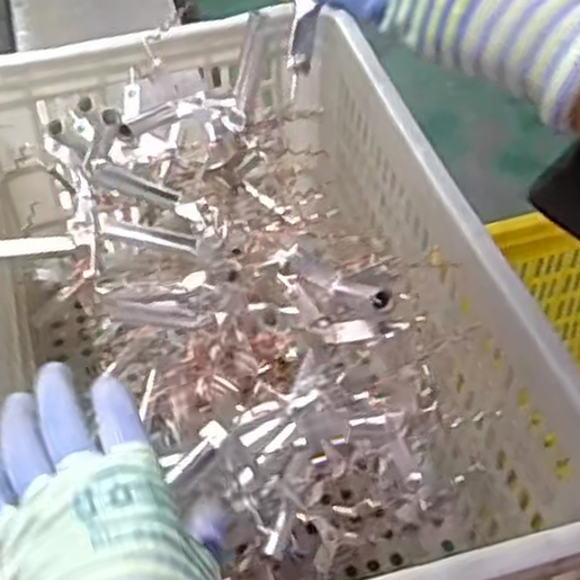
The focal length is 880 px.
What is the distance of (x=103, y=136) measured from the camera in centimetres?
60.1

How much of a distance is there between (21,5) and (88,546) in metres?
1.238

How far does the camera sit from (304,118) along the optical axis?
911 mm

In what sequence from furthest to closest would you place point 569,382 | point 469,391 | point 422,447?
point 422,447
point 469,391
point 569,382

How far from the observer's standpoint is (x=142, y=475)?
36.2 cm

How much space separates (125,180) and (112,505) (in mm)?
332

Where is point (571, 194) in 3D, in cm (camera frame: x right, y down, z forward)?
(11.1, -3.9, 35.7)

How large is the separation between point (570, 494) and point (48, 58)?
1.829ft

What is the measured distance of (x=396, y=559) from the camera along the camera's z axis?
752mm

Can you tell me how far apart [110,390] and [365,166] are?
0.429m

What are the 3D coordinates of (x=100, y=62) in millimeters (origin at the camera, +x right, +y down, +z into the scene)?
(-174, -210, 784)

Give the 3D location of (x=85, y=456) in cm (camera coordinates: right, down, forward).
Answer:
(-9.0, 7.2, 38.1)

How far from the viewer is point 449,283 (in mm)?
654

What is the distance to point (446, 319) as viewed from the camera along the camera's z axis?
68.1 centimetres

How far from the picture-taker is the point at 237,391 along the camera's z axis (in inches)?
23.96

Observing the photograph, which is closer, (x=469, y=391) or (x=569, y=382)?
(x=569, y=382)

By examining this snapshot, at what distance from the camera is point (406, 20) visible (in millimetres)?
343

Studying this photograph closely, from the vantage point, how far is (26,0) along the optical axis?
139.0 cm

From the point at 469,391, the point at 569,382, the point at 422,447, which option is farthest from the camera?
the point at 422,447

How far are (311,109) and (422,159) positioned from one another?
0.921ft

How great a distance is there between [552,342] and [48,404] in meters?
0.301
